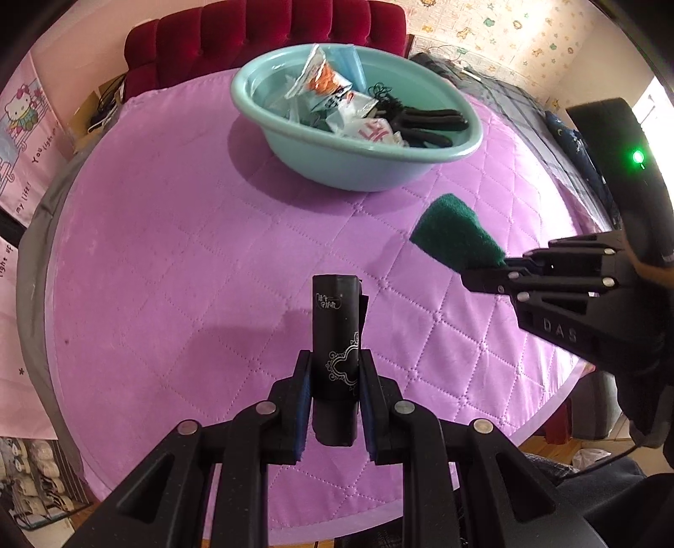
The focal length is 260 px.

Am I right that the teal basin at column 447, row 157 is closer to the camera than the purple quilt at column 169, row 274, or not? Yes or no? yes
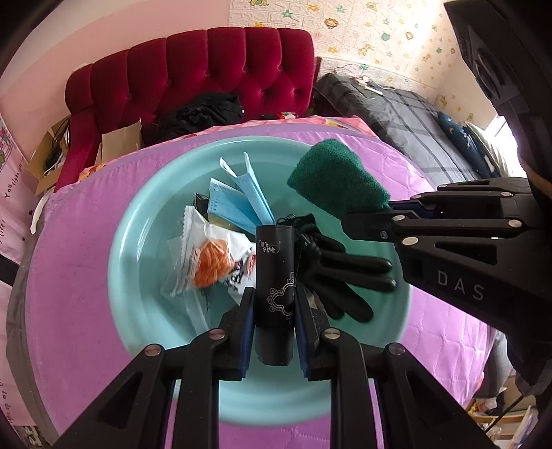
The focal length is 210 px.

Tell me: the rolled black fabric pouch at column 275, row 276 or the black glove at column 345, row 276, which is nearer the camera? the rolled black fabric pouch
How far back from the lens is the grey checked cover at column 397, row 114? 91.7 cm
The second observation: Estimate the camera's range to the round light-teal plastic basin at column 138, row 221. 16.7 cm
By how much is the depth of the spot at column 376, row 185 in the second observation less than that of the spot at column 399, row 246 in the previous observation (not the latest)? 12.9 cm
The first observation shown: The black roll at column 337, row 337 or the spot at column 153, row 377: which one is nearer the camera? the black roll at column 337, row 337
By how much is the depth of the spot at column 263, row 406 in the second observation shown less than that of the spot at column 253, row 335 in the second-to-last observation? 8.6 cm
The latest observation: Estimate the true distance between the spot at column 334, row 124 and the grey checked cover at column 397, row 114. 87.2 cm
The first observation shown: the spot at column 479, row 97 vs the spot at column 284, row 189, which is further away the spot at column 479, row 97
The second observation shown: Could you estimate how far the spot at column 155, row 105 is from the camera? 69.5 cm
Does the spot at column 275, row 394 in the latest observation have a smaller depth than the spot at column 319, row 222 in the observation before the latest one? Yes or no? yes
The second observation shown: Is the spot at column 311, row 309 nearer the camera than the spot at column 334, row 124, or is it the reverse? the spot at column 311, row 309
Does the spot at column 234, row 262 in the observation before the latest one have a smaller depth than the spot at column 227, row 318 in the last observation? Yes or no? no
